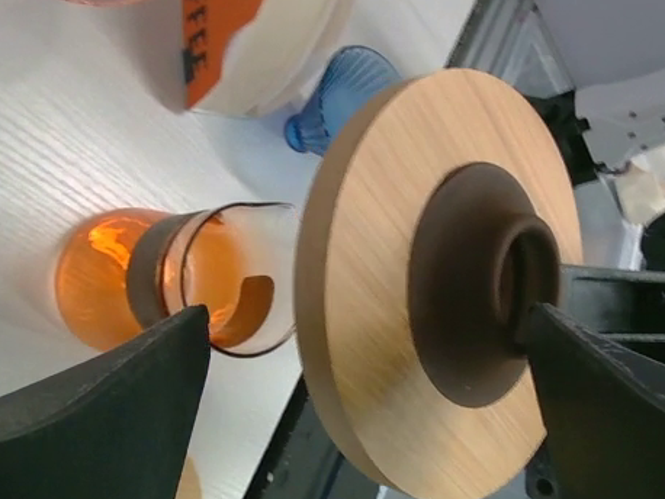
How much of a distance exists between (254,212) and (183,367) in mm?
145

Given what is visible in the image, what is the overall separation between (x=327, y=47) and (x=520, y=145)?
23.2 centimetres

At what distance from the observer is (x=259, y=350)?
27.9 centimetres

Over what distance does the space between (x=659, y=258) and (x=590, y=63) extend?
1.912 feet

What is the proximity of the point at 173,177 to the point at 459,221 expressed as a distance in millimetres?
278

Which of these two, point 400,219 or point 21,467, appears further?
point 400,219

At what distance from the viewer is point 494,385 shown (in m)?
0.154

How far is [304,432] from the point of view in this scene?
17.53 inches

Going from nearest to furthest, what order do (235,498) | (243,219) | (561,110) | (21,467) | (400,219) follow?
(21,467), (400,219), (243,219), (235,498), (561,110)

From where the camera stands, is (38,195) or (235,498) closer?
(38,195)

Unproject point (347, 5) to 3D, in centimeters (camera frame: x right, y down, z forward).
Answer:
(1.0, -15.4, 35.4)

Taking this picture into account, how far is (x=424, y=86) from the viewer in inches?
5.56

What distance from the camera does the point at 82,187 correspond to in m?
0.343

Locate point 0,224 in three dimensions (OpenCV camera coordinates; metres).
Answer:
(-0.176, -0.014, 0.313)

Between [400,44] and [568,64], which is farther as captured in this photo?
[568,64]

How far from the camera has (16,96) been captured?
0.322 m

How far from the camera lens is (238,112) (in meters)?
0.409

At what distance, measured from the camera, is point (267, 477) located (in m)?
0.423

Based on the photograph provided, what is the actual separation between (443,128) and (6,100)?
0.895 ft

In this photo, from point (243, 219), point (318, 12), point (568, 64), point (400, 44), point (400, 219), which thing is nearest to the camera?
point (400, 219)

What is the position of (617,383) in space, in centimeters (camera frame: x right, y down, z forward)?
(4.7, 2.2, 9.0)

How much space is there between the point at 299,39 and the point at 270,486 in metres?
0.314

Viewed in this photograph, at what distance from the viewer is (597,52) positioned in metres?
0.774
